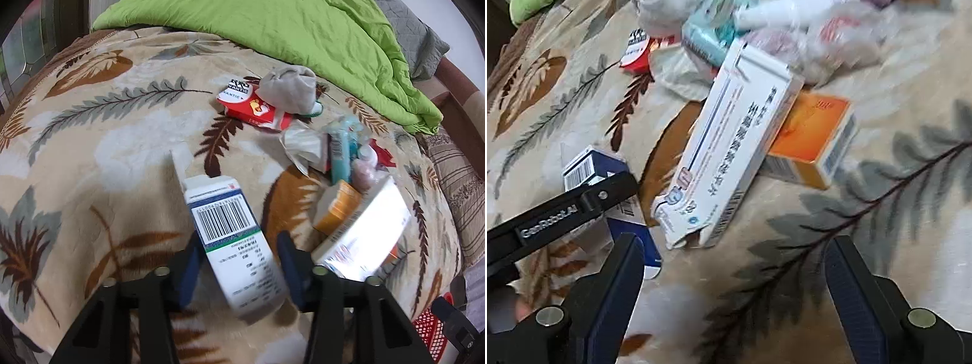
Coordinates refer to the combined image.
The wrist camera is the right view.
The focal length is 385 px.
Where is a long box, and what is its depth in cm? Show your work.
Position in the image: (734, 135)
Edge pixels: (675, 247), (771, 55)
Span in the image = √((771 − 675)² + (247 − 55)²) = 215 px
Physical span ≈ 11.7 cm
Depth = focal length × physical span ÷ span in the image = 385 × 11.7 ÷ 215 = 21.0 cm
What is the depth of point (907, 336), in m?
0.069
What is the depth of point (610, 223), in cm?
23.8
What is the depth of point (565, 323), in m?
0.072
